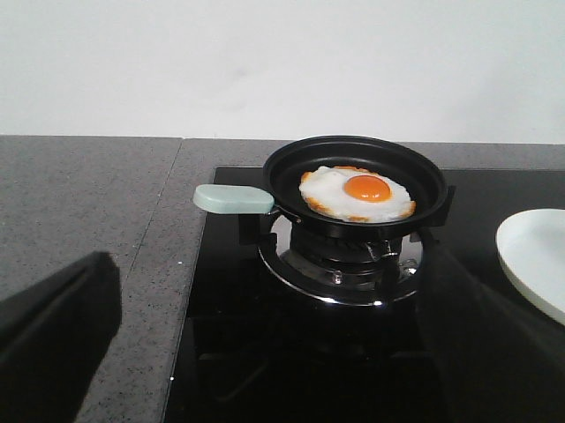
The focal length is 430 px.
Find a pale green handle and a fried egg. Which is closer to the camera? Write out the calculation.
Pale green handle: at (214, 198), depth ~ 26.1 cm
Fried egg: at (344, 193), depth ~ 39.5 cm
Depths: 26.1 < 39.5
Closer to the camera: pale green handle
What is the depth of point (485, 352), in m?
0.080
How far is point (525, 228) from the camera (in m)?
0.456
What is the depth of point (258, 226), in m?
0.410
